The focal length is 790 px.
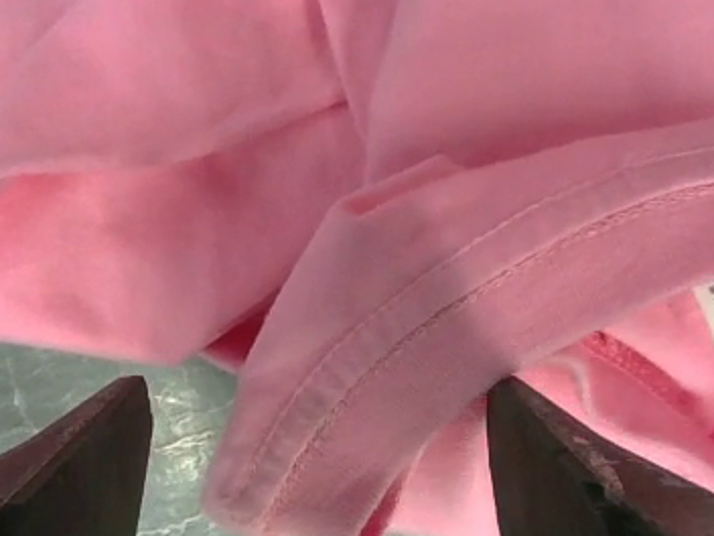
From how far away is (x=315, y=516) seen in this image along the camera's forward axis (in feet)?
0.484

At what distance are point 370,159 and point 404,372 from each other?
0.161 feet

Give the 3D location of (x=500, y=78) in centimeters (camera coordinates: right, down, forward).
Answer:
(2.9, -3.9, 16.4)

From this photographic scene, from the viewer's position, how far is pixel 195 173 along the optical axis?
191 millimetres

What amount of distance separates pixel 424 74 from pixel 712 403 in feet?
0.301

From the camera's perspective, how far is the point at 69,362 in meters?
0.229

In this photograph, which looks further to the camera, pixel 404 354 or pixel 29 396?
pixel 29 396

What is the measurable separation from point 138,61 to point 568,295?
0.111 meters

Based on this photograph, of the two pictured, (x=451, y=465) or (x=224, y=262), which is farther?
(x=224, y=262)

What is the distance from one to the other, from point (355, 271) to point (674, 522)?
72 mm

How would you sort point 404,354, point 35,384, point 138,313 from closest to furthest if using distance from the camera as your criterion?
point 404,354 → point 138,313 → point 35,384

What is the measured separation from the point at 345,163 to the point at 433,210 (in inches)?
2.50

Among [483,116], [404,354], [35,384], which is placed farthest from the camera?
[35,384]

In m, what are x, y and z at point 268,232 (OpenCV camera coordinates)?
(-0.022, -0.009, 0.196)

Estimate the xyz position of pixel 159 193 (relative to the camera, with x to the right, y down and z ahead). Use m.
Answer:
(-0.047, -0.018, 0.188)

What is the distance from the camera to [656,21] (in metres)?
0.167

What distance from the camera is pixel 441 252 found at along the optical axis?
13.6 centimetres

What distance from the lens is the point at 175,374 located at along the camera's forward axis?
233 millimetres

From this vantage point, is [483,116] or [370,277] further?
[483,116]

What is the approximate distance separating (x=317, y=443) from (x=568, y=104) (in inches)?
3.40

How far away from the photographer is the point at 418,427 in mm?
142

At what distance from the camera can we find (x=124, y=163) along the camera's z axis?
7.15 inches

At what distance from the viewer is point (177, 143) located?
18.5 centimetres
